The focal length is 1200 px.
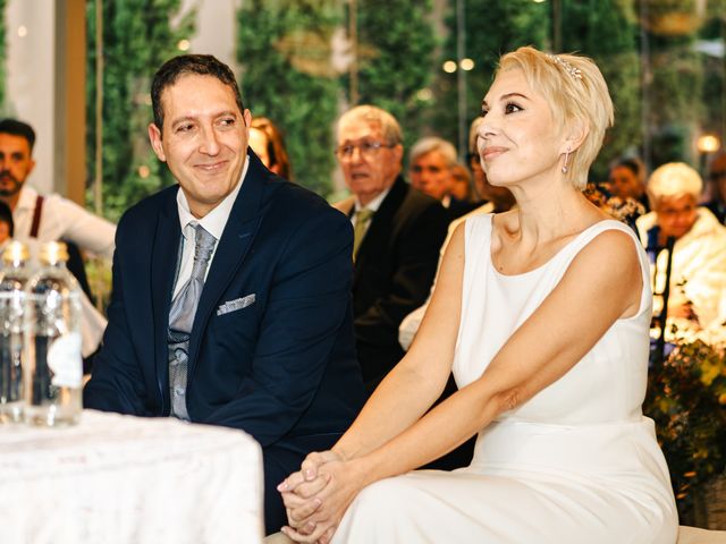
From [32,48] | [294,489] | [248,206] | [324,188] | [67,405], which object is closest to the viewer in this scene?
[67,405]

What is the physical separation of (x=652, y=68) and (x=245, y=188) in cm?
949

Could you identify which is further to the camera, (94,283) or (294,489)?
(94,283)

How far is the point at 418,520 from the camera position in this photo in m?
2.48

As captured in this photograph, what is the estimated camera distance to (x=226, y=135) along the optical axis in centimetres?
303

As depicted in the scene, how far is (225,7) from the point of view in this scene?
10125 millimetres

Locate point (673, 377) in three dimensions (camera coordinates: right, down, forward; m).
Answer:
(1.16, 0.40, 4.48)

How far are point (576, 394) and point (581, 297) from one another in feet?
0.80

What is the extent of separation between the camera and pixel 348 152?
19.9ft

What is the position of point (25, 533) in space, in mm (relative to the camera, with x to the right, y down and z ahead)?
(-484, 375, 1722)

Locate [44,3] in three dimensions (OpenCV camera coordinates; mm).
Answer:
(-2319, -1956, 8742)

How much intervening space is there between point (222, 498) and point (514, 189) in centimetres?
137

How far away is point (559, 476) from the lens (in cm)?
275

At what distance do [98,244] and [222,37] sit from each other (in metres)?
4.63

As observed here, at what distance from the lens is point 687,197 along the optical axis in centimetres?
676

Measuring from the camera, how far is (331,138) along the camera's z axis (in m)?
10.6

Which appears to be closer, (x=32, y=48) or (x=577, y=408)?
(x=577, y=408)

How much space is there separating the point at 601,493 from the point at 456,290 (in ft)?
2.13

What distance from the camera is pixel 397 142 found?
20.0 ft

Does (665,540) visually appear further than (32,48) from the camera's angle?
No

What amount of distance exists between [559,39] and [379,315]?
6.92 meters

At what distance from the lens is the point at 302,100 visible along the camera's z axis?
10.5m

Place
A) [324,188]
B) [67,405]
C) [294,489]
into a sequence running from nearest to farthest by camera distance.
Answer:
[67,405] < [294,489] < [324,188]
